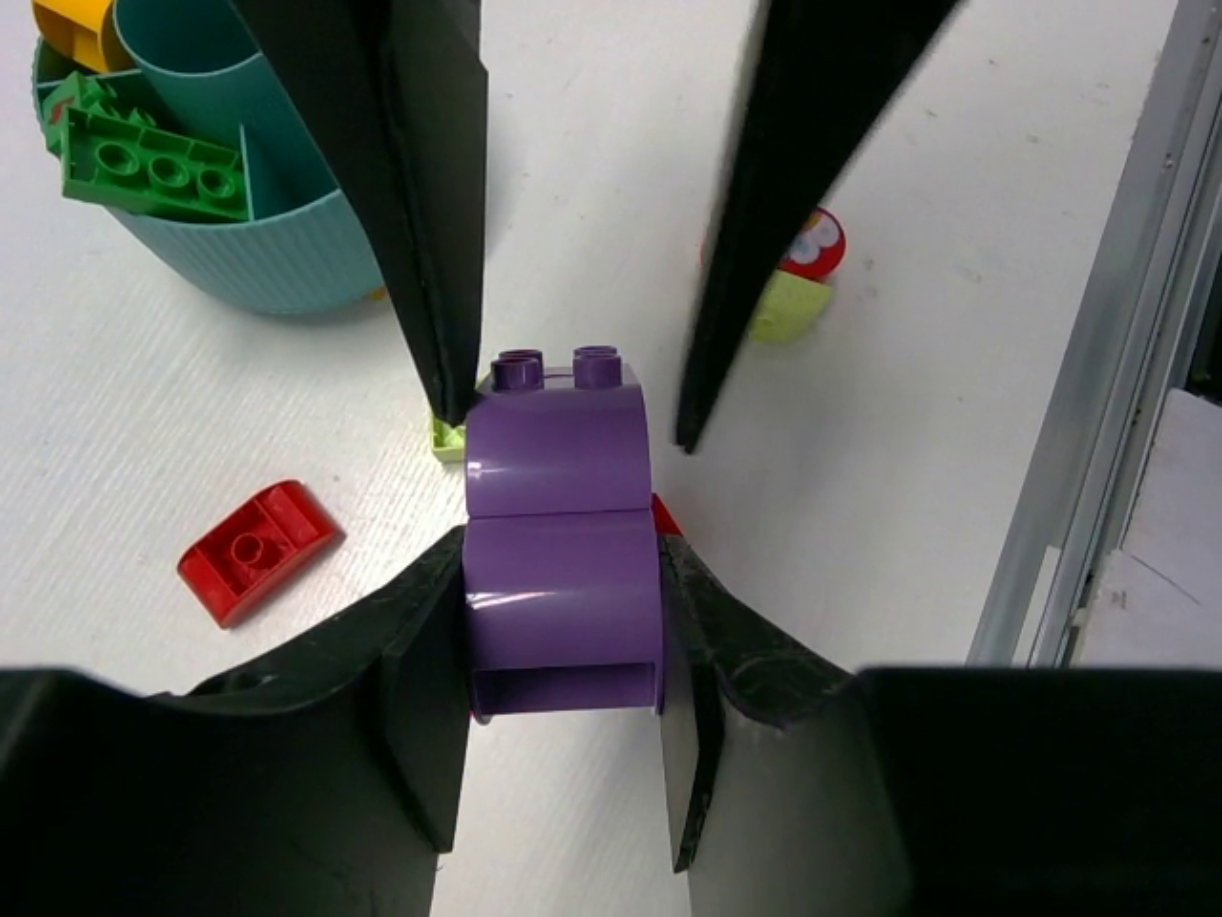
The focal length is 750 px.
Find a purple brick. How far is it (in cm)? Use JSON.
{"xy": [562, 447], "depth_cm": 13.1}
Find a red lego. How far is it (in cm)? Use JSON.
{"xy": [277, 530], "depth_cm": 31.3}
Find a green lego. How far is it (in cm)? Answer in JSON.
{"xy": [128, 167], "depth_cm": 26.5}
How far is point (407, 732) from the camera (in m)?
0.086
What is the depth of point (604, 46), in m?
0.404
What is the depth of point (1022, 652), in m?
0.336
